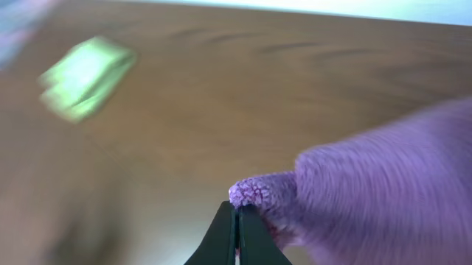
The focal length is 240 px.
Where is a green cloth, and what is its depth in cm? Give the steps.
Position in the image: (81, 80)
Endpoints: (54, 111), (111, 42)
Size in pixels = sqrt((111 - 54)^2 + (111 - 42)^2) = 89 px
True size: about 20.2 cm
Depth = focal length * true size / size in pixels = 240 * 20.2 / 89 = 54.5 cm
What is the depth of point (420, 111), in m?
0.317
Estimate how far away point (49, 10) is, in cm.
70.1
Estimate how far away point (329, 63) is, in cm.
38.1
